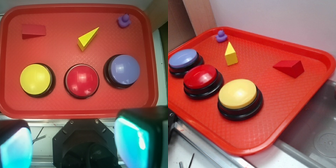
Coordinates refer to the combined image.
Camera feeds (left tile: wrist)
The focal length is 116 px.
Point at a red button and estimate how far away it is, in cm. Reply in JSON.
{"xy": [82, 81], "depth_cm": 26.1}
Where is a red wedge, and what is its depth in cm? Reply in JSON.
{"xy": [34, 31], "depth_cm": 29.7}
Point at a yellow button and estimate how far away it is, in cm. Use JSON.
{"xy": [36, 78], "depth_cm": 25.9}
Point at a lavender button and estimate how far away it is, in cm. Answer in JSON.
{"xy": [124, 70], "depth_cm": 25.9}
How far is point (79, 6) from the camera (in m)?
0.299
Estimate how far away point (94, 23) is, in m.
0.308
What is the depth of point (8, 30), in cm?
30.5
